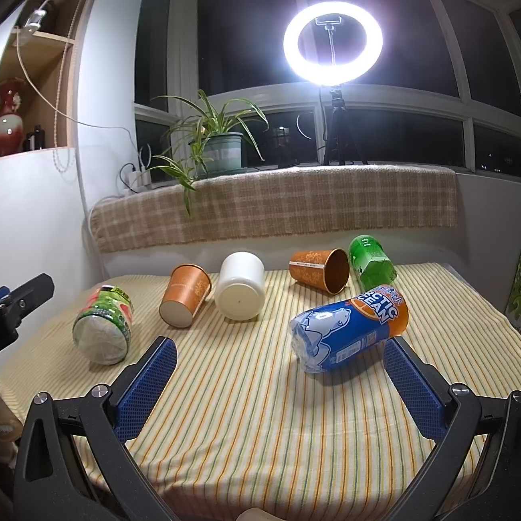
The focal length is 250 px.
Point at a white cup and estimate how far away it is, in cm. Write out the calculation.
Pixel: (241, 287)
Endpoints: (216, 286), (264, 286)
Size in pixels = 264 - 216 = 48 px
Physical size ~ 6.5 cm
Depth = focal length * physical size / size in pixels = 250 * 6.5 / 48 = 33.9 cm
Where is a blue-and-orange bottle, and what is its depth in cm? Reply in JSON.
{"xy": [349, 335], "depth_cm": 22.0}
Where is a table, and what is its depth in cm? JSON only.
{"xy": [285, 421], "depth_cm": 18.8}
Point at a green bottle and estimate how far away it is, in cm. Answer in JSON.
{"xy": [371, 257], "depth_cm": 37.0}
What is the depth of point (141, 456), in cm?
14.2
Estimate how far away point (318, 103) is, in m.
1.02
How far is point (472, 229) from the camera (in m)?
0.46
